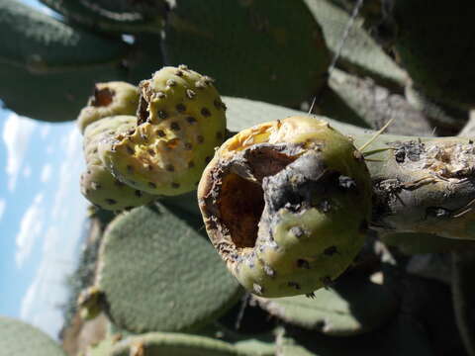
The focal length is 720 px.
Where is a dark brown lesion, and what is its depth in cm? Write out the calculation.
Pixel: (240, 195)
Edge pixels: (220, 252), (266, 143)
Apparent size = √((266 − 220)² + (252 − 143)²) = 118 px
True size ≈ 3.8 cm
Distance from the camera = focal length × true size ÷ apparent size = 720 × 3.8 ÷ 118 = 23.2 cm
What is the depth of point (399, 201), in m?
0.229
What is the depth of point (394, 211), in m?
0.229
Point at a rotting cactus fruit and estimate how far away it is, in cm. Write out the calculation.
Pixel: (287, 206)
Edge pixels: (267, 295), (305, 117)
Apparent size = √((305 − 267)² + (295 − 117)²) = 182 px
True size ≈ 5.4 cm
Distance from the camera = focal length × true size ÷ apparent size = 720 × 5.4 ÷ 182 = 21.4 cm
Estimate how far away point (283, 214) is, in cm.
21.0
